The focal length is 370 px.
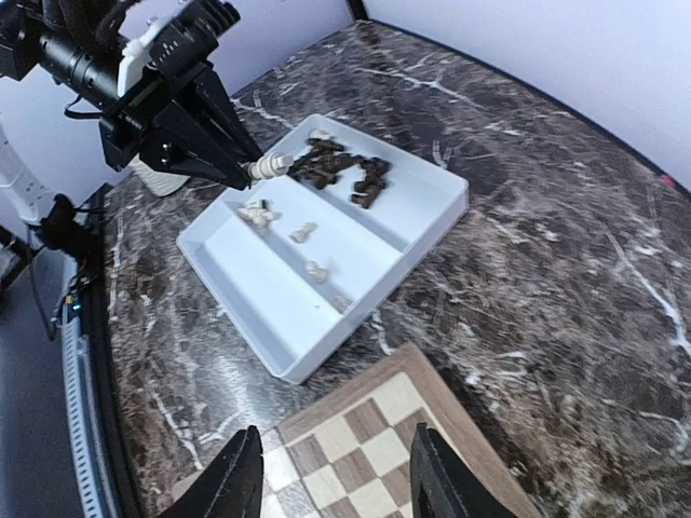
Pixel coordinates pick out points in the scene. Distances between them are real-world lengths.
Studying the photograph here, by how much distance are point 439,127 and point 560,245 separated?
0.739 ft

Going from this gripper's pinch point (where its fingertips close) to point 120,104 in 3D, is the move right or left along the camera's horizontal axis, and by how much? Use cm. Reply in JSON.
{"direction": "left", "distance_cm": 13.3}

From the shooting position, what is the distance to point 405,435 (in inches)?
10.47

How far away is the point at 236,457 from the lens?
7.7 cm

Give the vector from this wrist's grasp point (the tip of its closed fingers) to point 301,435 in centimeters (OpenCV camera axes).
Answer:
(-2.9, 9.9, 19.9)

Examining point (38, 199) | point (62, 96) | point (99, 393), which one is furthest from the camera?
point (62, 96)

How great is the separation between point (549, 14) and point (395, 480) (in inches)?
21.25

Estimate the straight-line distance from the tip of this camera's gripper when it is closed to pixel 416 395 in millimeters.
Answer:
205

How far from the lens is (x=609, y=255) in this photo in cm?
29.5

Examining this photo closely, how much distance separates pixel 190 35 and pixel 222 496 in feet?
0.59

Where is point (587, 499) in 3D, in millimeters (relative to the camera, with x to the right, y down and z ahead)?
(200, 190, 203)

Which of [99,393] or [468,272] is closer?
[468,272]

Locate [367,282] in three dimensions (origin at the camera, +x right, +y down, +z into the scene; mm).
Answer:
(32, 22, 373)

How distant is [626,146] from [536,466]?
0.40 metres

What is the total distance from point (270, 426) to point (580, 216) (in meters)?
0.38

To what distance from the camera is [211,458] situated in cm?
33.3

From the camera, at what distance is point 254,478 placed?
0.09 metres

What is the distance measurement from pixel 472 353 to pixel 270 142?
0.44 m

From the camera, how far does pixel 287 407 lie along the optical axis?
1.106 ft

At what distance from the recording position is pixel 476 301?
0.33 m

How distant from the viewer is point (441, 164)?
42.3 cm

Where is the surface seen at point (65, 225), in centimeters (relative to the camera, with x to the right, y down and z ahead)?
(-48.0, -6.2, 53.5)

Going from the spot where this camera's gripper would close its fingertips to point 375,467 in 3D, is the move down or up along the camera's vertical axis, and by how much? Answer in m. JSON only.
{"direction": "down", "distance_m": 0.112}

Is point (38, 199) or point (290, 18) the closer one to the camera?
point (38, 199)

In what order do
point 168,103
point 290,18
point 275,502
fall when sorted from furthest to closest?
point 290,18 → point 275,502 → point 168,103

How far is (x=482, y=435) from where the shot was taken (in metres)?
0.25

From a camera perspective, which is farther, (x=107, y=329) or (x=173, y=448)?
(x=107, y=329)
